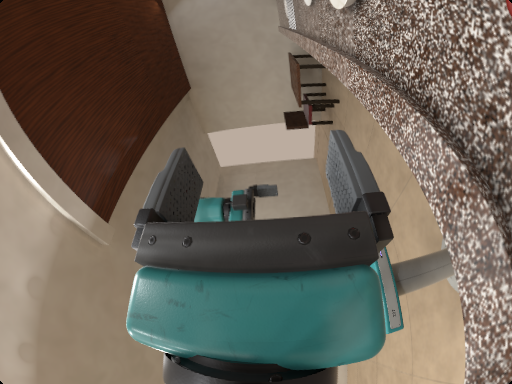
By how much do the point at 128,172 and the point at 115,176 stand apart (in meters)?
0.247

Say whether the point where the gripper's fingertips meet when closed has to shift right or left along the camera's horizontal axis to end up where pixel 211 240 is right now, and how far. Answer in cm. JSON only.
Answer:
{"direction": "left", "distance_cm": 1.8}

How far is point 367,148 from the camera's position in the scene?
219.5 cm

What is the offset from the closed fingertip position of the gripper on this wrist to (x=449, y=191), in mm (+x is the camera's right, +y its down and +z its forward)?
(270, 22, 41)

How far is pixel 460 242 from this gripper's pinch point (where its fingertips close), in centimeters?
28.6

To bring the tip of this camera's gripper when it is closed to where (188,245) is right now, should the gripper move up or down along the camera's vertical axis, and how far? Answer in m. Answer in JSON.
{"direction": "down", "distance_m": 0.043}

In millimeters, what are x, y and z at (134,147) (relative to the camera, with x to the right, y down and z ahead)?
(-1668, -611, 2217)

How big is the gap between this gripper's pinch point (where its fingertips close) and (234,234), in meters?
0.073

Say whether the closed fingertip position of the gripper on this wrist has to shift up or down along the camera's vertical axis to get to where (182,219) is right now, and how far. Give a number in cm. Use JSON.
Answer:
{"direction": "down", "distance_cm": 4.0}

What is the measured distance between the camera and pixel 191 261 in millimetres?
63

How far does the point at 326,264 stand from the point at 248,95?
4748mm

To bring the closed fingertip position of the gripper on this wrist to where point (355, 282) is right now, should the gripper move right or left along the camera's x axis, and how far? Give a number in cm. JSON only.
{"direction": "right", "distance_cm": 2.9}

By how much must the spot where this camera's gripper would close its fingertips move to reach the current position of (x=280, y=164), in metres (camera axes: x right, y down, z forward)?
(0.796, -0.873, 6.033)

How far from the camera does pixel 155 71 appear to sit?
254.3cm

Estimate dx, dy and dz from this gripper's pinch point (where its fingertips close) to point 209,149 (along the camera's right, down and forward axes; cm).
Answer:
(-137.7, -123.3, 533.0)

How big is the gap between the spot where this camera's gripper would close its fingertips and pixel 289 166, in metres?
6.061

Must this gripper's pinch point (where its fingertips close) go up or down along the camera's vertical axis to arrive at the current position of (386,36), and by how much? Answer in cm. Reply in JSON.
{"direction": "up", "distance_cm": 32.3}

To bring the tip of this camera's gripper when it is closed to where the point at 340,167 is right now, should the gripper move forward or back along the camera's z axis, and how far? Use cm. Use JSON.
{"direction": "back", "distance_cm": 3.3}

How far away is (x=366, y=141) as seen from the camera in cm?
219.2

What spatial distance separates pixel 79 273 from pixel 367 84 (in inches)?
99.20
